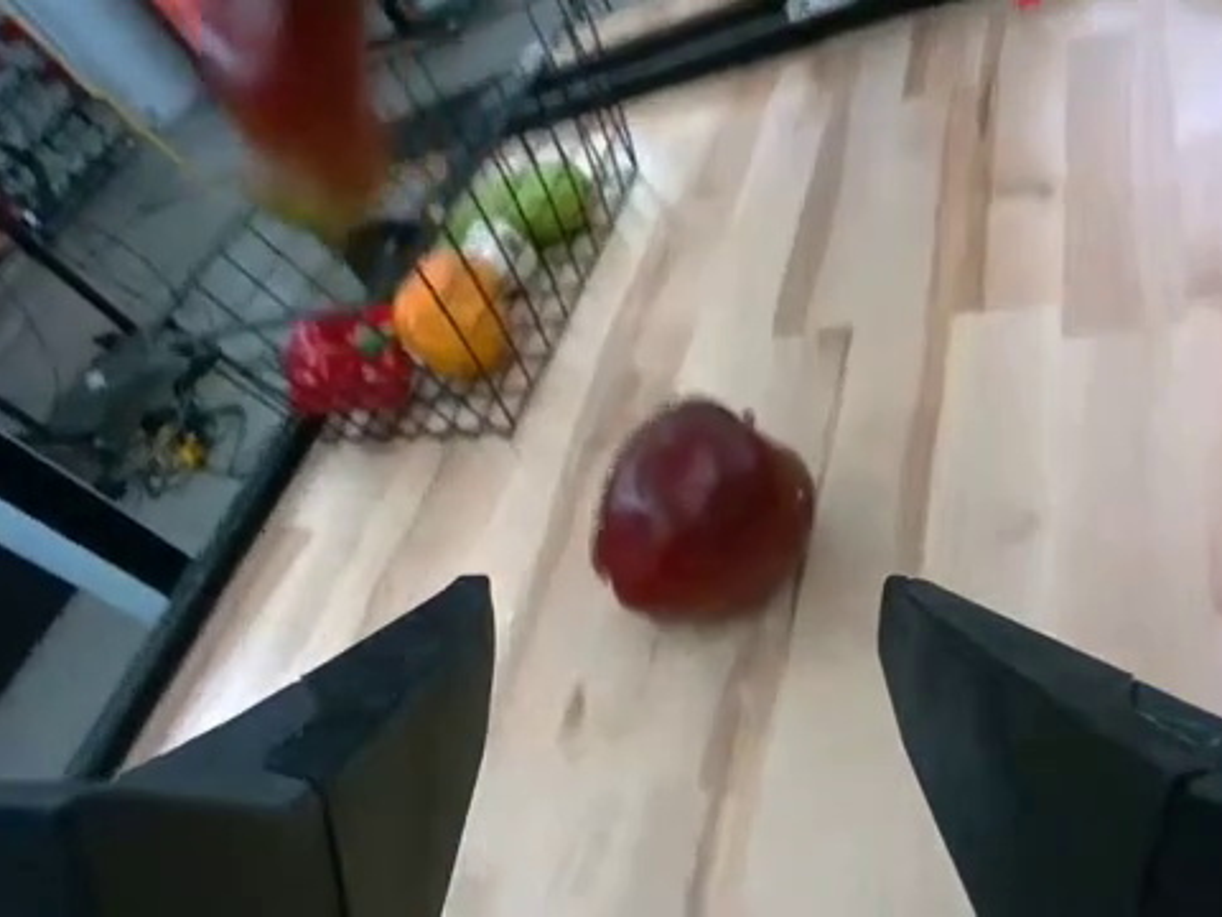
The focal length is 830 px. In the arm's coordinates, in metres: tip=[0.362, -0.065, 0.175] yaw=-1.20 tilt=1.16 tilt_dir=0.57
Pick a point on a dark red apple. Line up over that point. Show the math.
Dark red apple: at (701, 536)
Spot straight below the gripper: below the picture
Error right in the picture ~ -0.037 m
Error up in the picture ~ 0.117 m
Picture right, in the arm's axes = (cos(yaw), sin(yaw)) = (cos(-1.20), sin(-1.20)) = (0.362, -0.932)
Picture up, in the arm's axes = (-sin(yaw), cos(yaw)) = (0.932, 0.362)
Move = error right * picture right + error up * picture up = -0.037 * (0.362, -0.932) + 0.117 * (0.932, 0.362) = (0.096, 0.077) m
New position = tip + move = (0.362, -0.065) + (0.096, 0.077) = (0.458, 0.012) m
Length of the move = sqrt(0.096**2 + 0.077**2) = 0.123 m
Lined up before the move (within 0.02 m)? 0.123 >= 0.02, so no
